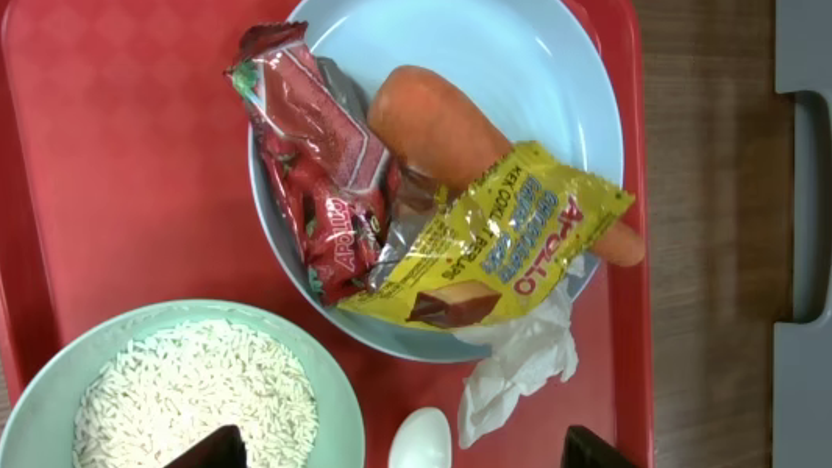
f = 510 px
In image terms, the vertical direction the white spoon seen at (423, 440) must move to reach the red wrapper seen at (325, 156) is up.
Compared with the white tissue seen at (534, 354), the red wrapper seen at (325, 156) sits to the left in the photo.
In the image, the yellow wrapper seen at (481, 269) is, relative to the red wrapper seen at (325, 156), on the right.
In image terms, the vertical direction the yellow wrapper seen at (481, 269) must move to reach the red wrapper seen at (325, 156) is up.
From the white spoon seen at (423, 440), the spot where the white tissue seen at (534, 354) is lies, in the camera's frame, 1.8 in to the right, 1.9 in up and 1.3 in back.
